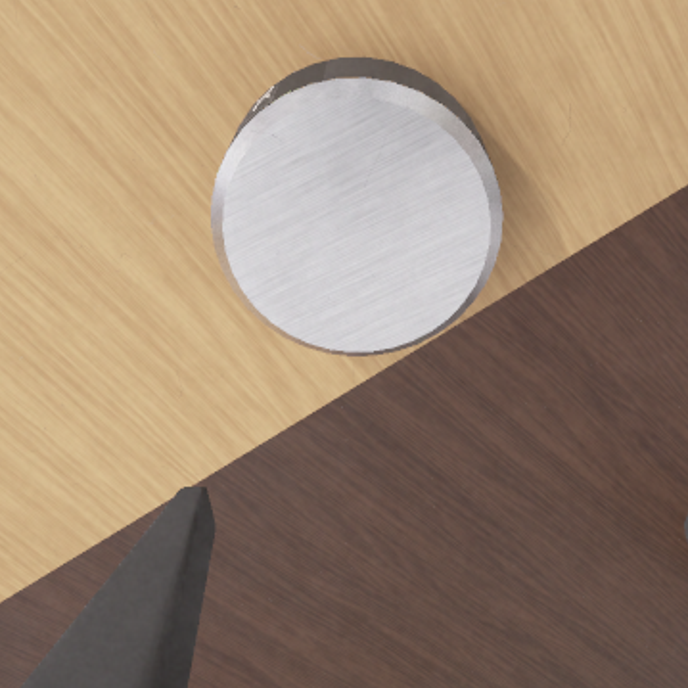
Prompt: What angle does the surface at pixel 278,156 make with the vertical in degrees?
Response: 90

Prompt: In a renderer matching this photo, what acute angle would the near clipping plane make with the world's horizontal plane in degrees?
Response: 30

